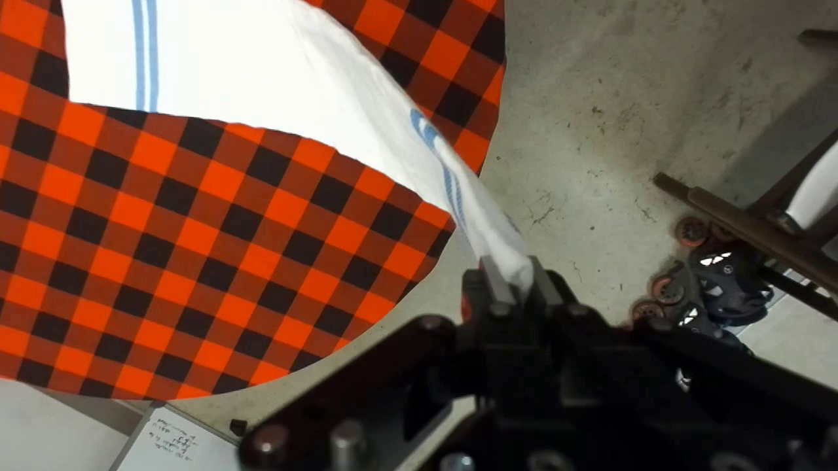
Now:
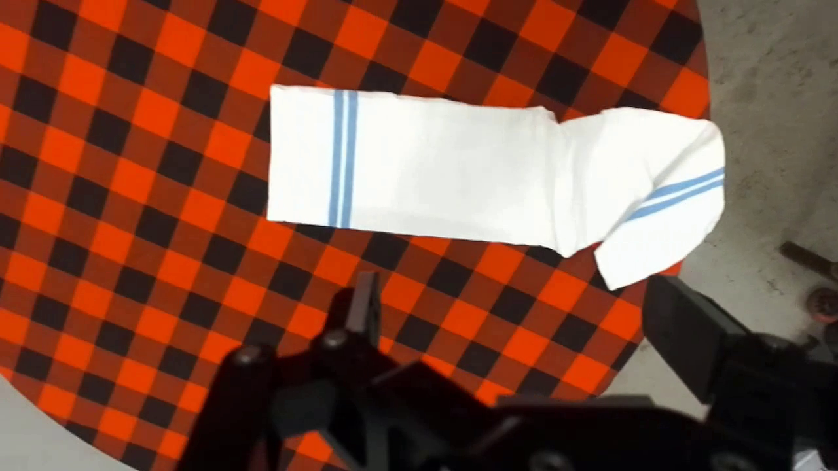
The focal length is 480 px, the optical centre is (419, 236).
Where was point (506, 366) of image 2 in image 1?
[329, 255]
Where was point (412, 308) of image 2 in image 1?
[234, 197]
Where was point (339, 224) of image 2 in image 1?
[147, 107]
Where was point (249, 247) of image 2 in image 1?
[60, 132]
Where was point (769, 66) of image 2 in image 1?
[647, 0]
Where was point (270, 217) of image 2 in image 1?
[72, 98]
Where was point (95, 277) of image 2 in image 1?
out of view
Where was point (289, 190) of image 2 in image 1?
[92, 71]
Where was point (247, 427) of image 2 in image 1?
on the gripper
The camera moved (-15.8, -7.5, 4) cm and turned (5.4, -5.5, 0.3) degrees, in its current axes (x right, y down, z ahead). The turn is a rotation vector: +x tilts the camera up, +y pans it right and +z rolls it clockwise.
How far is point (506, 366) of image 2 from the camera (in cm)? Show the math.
In image 1: (329, 255)
Lens distortion: small
Without the rotation = (329, 255) rotated by (-5.4, 5.5, -0.3) degrees = (376, 300)
Disparity in x = 376 - 506 = -130 px
Pixels from centre = 376 - 419 = -43 px
Depth = (focal length · move right - pixels from centre · move ahead) / disparity = (480 · (-15.8) - (-43) · 4) / (-130) = (-7584 - (-172)) / (-130) = -7412 / (-130) = 57.0 cm
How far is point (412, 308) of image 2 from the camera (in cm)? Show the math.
In image 1: (234, 197)
Lens distortion: small
Without the rotation = (234, 197) rotated by (-5.4, 5.5, -0.3) degrees = (286, 244)
Disparity in x = 286 - 412 = -126 px
Pixels from centre = 286 - 419 = -133 px
Depth = (focal length · move right - pixels from centre · move ahead) / disparity = (480 · (-15.8) - (-133) · 4) / (-126) = (-7584 - (-532)) / (-126) = -7052 / (-126) = 56.0 cm
